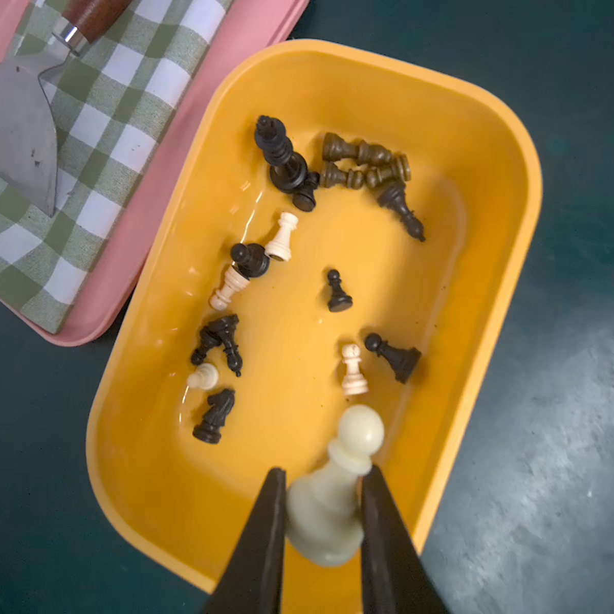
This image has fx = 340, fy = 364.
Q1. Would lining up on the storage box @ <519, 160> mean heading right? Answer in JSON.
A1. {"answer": true}

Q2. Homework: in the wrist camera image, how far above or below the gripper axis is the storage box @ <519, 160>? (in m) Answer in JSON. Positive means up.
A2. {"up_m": 0.070}

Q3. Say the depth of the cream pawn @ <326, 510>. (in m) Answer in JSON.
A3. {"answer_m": 0.086}

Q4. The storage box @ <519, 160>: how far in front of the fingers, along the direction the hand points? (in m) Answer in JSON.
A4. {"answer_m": 0.100}

